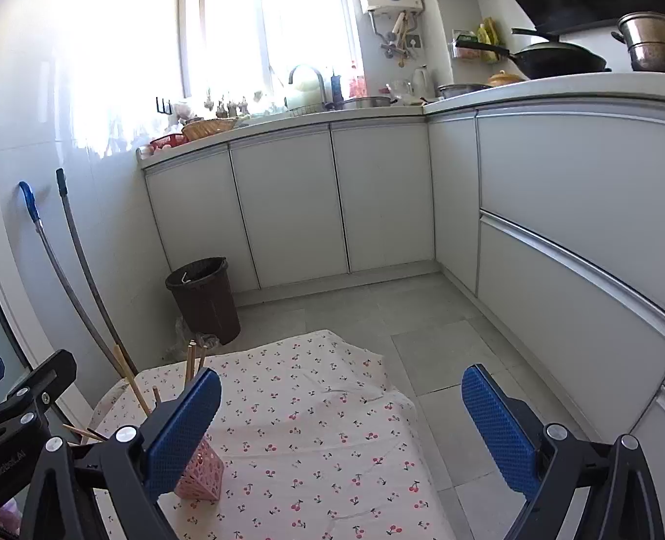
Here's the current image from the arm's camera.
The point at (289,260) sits 129.8 centimetres from the camera.
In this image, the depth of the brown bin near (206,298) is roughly 102.2 centimetres.
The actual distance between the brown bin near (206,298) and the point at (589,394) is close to 119.6 centimetres.
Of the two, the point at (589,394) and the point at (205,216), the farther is the point at (205,216).
